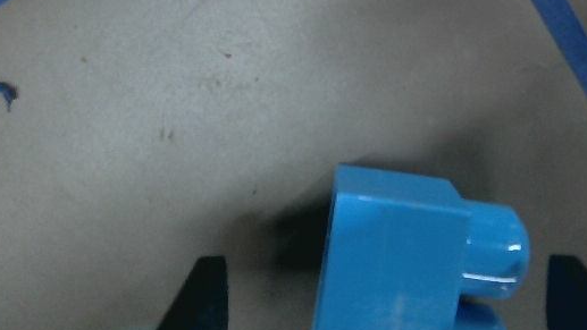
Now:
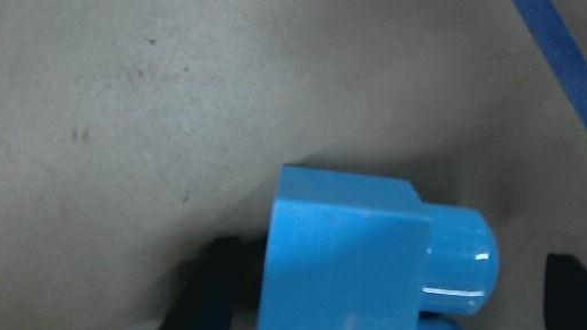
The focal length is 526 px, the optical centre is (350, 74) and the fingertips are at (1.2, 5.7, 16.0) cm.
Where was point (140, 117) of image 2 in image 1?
[217, 120]
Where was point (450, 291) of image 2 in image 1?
[486, 277]
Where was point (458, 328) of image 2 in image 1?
[492, 311]
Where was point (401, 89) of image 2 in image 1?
[441, 97]
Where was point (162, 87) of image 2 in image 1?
[236, 95]
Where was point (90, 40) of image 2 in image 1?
[176, 54]
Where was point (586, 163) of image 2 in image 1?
out of view
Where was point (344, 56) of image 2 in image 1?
[392, 68]
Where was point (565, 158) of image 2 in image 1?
out of view
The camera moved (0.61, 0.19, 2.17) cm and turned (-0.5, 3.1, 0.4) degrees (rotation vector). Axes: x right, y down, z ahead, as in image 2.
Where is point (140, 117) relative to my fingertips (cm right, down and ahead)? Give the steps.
In image 1: (217, 120)
Lens distortion: small
Corrected for the turn = (217, 120) rotated by (0.5, -3.1, -0.4) degrees = (187, 117)
Parallax in x = 187 - 140 = 47 px
Pixels from centre = 187 - 350 = -163 px
Depth = (focal length × move right - pixels from centre × move ahead) / parallax = (526 × 0.61 - (-163) × 2.17) / 47 = (320.86 - (-353.71)) / 47 = 674.57 / 47 = 14.4 cm
Right of the camera = (x - centre x) × depth / focal length = (140 - 350) × 14.4 / 526 = -5.7 cm
Down from the camera = (y - centre y) × depth / focal length = (117 - 74) × 14.4 / 526 = 1.2 cm
Offset = (right, down, depth) - fingertips = (-5.7, 1.2, 14.4) - (1.2, 5.7, 16.0) = (-6.9, -4.5, -1.6) cm
Between the fingers? no
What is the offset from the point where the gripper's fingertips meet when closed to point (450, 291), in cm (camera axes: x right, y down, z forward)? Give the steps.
In image 1: (486, 277)
Lens distortion: small
Corrected for the turn = (486, 277) rotated by (0.5, -3.1, -0.4) degrees = (457, 268)
Parallax in y = 268 - 291 = -23 px
Pixels from centre = 268 - 74 = 194 px
Depth = (focal length × move down - pixels from centre × move ahead) / parallax = (526 × 0.19 - 194 × 2.17) / (-23) = (99.94 - 420.98) / (-23) = -321.04 / (-23) = 14.0 cm
Right of the camera = (x - centre x) × depth / focal length = (450 - 350) × 14.0 / 526 = 2.7 cm
Down from the camera = (y - centre y) × depth / focal length = (291 - 74) × 14.0 / 526 = 5.8 cm
Offset = (right, down, depth) - fingertips = (2.7, 5.8, 14.0) - (1.2, 5.7, 16.0) = (1.5, 0.1, -2.0) cm
Between the fingers? yes
